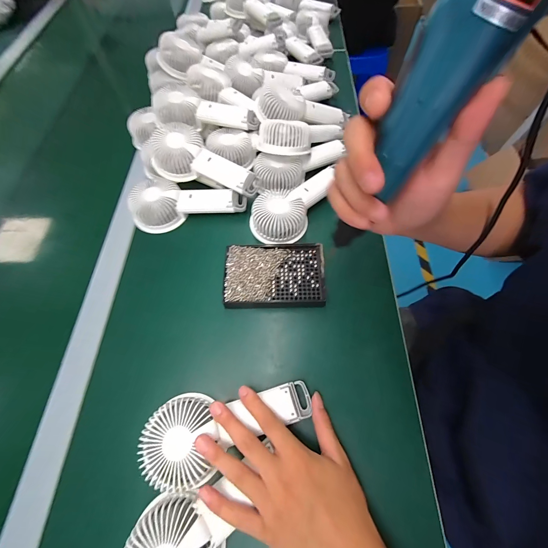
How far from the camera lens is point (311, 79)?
1.750 feet

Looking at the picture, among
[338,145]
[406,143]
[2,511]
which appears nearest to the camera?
[406,143]

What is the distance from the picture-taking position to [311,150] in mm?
433

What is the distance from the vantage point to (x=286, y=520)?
217 mm

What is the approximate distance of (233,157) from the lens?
42.7 cm

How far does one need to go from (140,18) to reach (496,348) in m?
2.032

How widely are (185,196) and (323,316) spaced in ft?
0.912

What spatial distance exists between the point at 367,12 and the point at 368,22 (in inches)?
1.28

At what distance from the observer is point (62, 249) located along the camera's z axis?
1.223m

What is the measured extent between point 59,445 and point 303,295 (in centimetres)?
197.2

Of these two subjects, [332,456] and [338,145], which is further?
[338,145]

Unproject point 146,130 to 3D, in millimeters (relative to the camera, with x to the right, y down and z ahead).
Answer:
(-231, -260, 460)

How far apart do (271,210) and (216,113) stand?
210 mm

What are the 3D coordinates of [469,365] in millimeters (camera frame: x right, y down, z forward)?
(256, 119, 331)

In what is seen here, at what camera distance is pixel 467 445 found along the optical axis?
12.05 inches

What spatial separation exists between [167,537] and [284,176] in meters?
0.449

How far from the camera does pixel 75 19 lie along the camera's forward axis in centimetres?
80.6

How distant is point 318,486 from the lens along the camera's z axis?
0.225m

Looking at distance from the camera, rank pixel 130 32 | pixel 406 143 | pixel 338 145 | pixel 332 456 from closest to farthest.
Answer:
pixel 406 143
pixel 332 456
pixel 338 145
pixel 130 32

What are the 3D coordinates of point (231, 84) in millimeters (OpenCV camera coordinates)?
(-80, -353, 472)

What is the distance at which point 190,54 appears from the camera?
19.47 inches

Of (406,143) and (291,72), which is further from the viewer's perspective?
(291,72)
